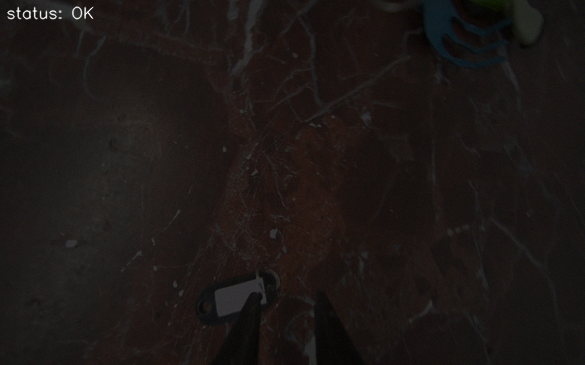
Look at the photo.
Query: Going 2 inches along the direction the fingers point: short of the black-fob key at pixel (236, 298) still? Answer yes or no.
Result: no
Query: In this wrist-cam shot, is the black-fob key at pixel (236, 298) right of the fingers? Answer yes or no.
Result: no
